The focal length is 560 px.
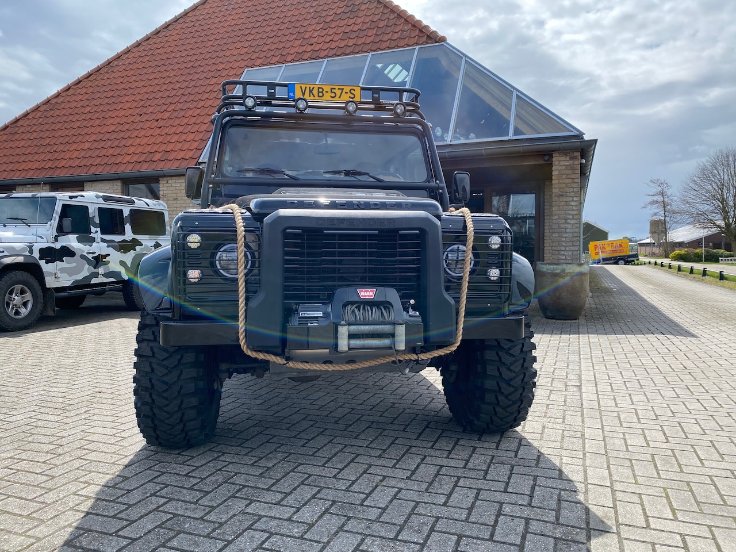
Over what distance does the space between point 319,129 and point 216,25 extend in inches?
587

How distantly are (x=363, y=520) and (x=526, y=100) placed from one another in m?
9.39

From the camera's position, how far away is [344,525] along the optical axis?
2.60 m

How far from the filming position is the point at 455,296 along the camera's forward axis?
3180mm

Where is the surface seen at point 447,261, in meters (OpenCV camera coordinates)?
(0.46, -0.09, 3.23)

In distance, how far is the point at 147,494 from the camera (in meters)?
2.93

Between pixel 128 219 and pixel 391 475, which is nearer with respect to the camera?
pixel 391 475

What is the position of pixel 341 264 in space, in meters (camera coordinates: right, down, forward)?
(-0.15, -0.07, 3.07)

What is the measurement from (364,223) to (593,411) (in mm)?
2658

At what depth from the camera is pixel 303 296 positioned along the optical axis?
306 centimetres

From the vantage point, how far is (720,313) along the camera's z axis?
10680 millimetres

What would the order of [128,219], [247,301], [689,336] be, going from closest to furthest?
[247,301] < [689,336] < [128,219]

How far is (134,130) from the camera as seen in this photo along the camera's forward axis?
48.3 feet

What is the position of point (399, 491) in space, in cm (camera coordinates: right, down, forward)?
(17, 115, 296)

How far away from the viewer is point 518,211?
1289 centimetres

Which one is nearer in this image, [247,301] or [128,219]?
[247,301]

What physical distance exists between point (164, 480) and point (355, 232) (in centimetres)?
174

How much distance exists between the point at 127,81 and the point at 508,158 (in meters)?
12.2

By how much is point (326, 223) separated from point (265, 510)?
1469 millimetres

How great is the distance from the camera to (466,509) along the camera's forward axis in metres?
2.76

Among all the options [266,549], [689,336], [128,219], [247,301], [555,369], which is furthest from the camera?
[128,219]

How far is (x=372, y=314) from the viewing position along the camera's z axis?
9.68 ft

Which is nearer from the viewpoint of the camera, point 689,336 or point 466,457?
point 466,457
